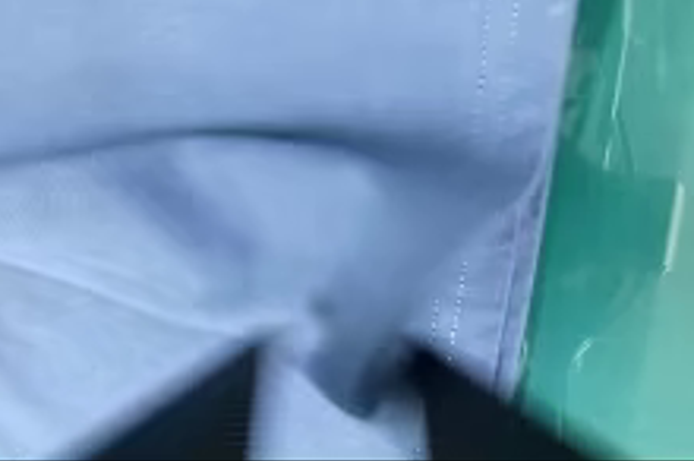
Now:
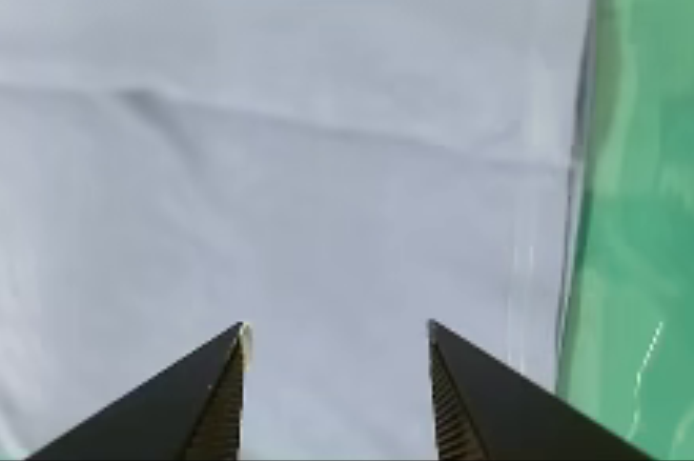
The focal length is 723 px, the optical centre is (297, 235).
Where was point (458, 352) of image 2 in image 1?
on the gripper
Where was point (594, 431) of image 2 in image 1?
on the gripper
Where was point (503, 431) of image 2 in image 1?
on the gripper
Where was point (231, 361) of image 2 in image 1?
on the gripper
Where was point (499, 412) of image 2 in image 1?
on the gripper
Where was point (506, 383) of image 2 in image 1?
on the gripper
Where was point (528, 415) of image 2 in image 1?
on the gripper
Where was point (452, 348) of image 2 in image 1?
on the gripper
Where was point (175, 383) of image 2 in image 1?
on the gripper
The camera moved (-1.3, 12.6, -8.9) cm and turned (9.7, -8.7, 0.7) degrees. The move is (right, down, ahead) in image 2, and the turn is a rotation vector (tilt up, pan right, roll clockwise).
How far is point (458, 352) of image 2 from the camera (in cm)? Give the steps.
Match in image 1: it moves with the camera, so can't triangulate
Estimated depth ≈ 15.1 cm
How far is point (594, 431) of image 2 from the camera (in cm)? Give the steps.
Match in image 1: it moves with the camera, so can't triangulate
Estimated depth ≈ 11.3 cm
